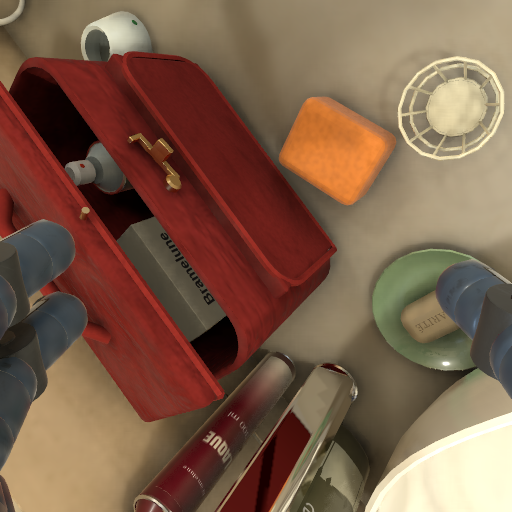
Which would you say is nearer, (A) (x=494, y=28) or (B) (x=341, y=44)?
(A) (x=494, y=28)

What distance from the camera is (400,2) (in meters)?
0.32

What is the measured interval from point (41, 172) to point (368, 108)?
250 millimetres

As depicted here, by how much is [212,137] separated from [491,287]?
273mm

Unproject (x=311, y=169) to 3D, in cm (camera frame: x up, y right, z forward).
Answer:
(6.9, 4.4, 34.6)

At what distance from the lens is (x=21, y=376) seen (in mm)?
101

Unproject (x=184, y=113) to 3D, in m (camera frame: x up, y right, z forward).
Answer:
(0.111, -0.055, 0.337)

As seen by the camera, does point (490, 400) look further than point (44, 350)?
Yes

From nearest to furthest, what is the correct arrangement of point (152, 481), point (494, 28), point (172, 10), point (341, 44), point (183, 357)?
point (183, 357)
point (494, 28)
point (152, 481)
point (341, 44)
point (172, 10)

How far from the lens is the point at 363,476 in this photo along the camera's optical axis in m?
0.44

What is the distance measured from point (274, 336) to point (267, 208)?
0.595 feet

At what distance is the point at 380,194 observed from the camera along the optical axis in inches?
14.59

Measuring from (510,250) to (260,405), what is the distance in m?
0.25

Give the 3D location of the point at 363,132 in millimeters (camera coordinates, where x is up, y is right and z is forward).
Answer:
(91, 79, 319)

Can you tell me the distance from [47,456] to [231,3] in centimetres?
39.4

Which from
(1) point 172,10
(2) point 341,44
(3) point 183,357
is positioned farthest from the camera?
(1) point 172,10

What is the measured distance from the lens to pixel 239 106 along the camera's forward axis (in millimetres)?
408

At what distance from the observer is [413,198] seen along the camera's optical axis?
1.177ft

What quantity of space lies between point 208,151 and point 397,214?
167 millimetres

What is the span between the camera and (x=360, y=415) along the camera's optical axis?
45.4 centimetres

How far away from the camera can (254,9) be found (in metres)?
0.37

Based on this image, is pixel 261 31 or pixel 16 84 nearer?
pixel 16 84

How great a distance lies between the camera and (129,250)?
1.009 feet
